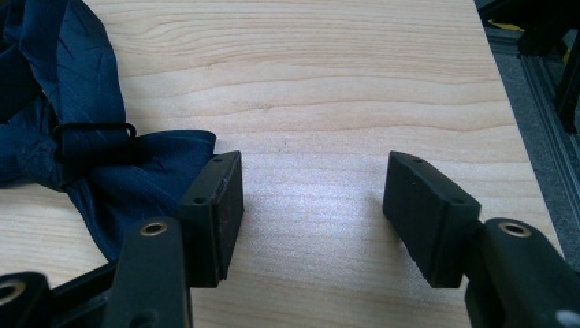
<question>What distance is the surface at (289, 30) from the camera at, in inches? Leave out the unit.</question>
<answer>6.3</answer>
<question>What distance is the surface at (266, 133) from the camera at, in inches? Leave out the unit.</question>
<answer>4.9</answer>
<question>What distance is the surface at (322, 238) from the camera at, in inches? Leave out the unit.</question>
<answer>4.1</answer>
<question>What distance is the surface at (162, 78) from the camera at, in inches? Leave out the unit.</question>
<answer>5.6</answer>
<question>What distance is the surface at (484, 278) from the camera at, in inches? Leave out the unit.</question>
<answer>2.4</answer>
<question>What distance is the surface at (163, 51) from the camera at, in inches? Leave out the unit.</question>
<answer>5.9</answer>
